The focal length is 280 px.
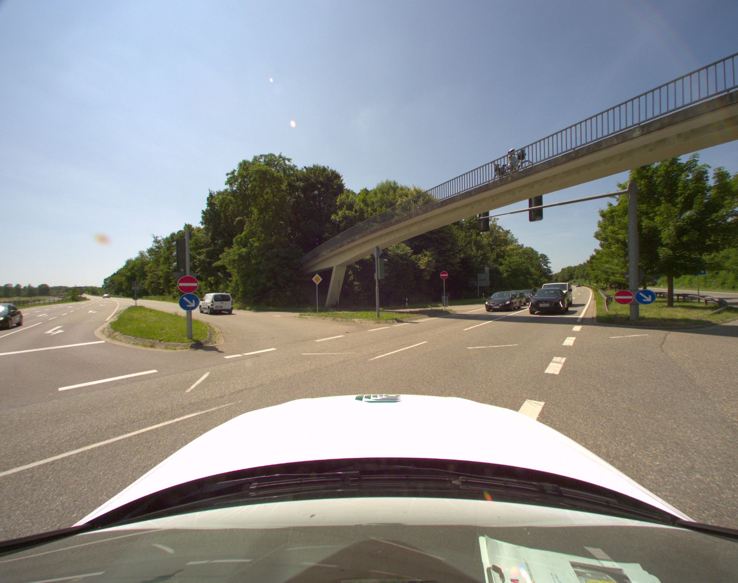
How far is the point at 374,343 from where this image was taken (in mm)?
8629

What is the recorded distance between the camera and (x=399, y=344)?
8329mm

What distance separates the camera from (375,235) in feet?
70.3

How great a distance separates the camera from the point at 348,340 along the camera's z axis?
374 inches

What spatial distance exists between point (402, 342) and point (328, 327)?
18.1 ft

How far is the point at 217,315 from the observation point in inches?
885

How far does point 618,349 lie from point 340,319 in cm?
1307

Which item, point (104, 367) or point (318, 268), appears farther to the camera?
point (318, 268)

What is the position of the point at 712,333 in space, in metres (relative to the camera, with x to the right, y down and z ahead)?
(10.05, 1.28, 8.20)

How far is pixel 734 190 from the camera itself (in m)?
14.1

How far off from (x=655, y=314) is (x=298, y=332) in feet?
51.6

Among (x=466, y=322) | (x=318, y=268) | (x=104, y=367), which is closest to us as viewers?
(x=104, y=367)

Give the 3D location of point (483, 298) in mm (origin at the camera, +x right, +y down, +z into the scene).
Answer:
(16454, 1318, 41641)

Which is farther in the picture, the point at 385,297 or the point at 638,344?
the point at 385,297

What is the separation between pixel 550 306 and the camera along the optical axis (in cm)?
1550

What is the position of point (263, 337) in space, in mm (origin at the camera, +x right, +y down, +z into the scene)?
(-4313, 1829, 10772)

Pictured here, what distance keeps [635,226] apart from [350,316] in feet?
57.0

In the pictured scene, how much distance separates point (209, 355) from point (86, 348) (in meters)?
5.13

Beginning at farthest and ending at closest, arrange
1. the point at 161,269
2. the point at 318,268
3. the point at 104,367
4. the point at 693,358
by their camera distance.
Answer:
the point at 161,269 → the point at 318,268 → the point at 104,367 → the point at 693,358

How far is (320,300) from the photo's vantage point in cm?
3381

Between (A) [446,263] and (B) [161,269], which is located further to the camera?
(B) [161,269]

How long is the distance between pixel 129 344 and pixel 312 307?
19.2 m

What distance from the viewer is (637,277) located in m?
24.3
